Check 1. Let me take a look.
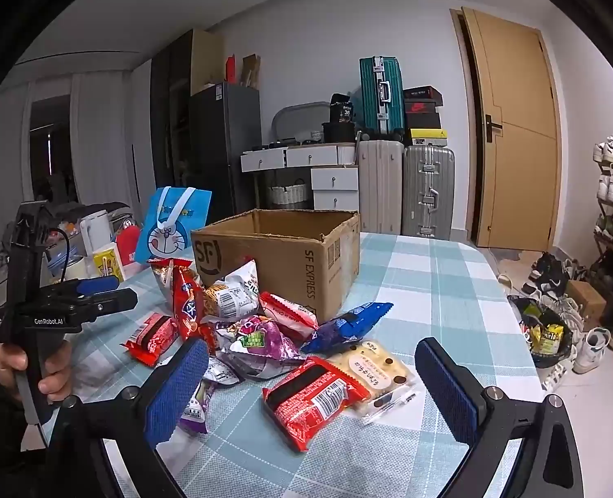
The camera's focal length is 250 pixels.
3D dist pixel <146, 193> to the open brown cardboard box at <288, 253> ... 138.6 in
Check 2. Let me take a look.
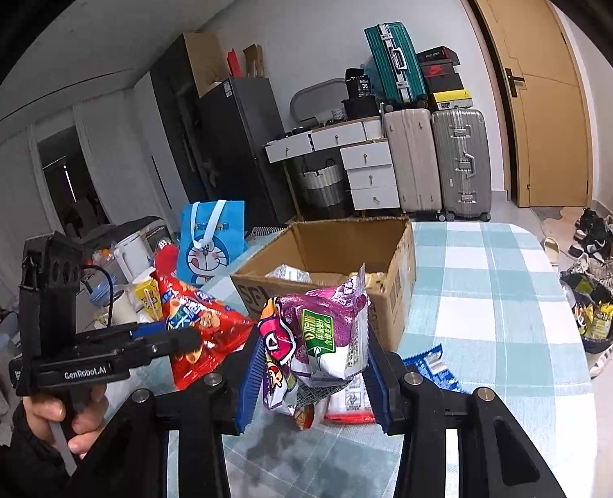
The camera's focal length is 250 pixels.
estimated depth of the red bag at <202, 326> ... 7.9 in
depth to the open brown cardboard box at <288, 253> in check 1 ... 9.4 in
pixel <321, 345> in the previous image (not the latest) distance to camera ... 8.8 in
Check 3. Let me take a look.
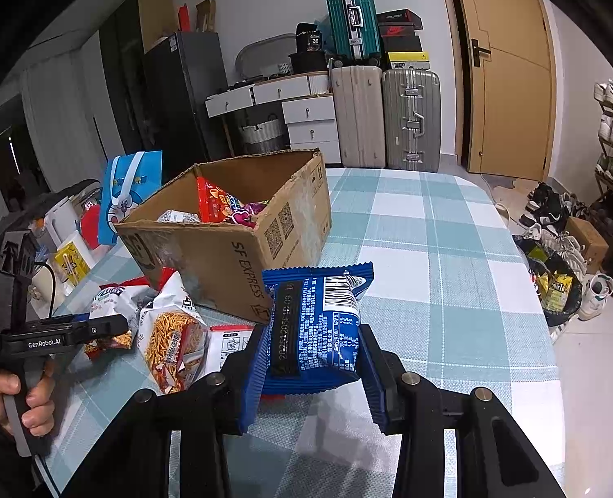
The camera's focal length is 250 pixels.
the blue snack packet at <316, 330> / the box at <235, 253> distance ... 3.2 in
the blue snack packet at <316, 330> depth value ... 3.9 in
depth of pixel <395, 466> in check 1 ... 4.4 in
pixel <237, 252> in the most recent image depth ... 6.0 in
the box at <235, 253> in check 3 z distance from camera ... 6.1 in
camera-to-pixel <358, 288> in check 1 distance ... 13.8 in
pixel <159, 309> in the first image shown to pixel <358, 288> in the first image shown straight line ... 11.7 in
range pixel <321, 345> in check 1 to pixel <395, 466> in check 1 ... 5.2 in
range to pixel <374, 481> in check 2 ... 4.9 in
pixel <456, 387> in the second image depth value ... 6.7 in
